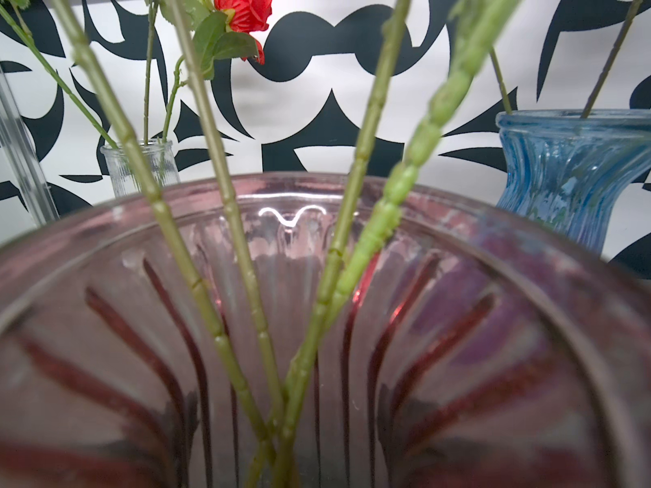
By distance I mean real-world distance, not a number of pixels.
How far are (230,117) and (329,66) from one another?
170 mm

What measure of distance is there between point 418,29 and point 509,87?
14.3 centimetres

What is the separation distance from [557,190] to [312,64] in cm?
33.4

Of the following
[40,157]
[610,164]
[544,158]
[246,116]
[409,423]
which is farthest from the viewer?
[40,157]

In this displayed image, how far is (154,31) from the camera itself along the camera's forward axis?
38.1 centimetres

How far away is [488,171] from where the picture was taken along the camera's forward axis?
17.65 inches

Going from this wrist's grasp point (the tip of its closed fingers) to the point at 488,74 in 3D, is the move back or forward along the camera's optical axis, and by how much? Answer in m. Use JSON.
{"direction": "forward", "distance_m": 0.307}

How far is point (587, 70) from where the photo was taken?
0.396 metres

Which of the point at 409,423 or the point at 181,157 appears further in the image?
the point at 181,157

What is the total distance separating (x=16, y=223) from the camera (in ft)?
1.552

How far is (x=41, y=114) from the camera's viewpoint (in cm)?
44.9

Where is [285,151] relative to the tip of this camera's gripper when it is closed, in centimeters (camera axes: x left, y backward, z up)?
(5.5, -35.5, 19.4)

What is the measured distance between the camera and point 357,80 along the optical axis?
0.405 meters

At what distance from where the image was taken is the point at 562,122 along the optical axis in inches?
7.62

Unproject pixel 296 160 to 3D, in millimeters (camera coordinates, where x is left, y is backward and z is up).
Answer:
(51, -452, 130)

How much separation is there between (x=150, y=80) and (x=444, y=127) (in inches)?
18.30

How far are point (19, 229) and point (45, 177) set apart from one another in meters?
0.114

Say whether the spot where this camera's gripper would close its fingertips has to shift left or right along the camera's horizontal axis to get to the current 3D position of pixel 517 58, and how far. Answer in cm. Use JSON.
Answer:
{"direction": "right", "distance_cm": 25.8}

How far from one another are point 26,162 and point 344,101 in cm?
62.9

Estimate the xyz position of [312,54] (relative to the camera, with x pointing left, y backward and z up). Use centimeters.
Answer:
(2.1, -39.3, 25.4)

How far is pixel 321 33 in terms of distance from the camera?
0.383 m

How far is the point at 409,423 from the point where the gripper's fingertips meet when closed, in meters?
0.042

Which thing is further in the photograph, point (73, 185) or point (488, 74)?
point (73, 185)

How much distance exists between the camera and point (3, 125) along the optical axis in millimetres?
433

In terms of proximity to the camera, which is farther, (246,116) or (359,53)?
(246,116)

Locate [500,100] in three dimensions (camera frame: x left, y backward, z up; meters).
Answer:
(-0.235, -0.411, 0.184)

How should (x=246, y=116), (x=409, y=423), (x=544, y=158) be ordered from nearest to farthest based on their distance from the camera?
1. (x=409, y=423)
2. (x=544, y=158)
3. (x=246, y=116)
